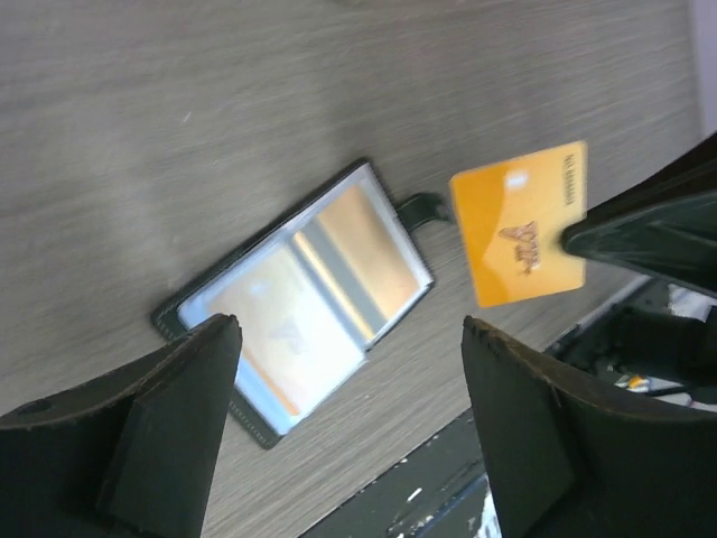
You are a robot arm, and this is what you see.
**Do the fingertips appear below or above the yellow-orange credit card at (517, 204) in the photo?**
below

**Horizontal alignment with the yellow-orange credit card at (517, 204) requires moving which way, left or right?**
right

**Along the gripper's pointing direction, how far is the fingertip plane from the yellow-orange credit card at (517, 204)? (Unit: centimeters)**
around 6.1 centimetres

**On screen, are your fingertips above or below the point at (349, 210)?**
below

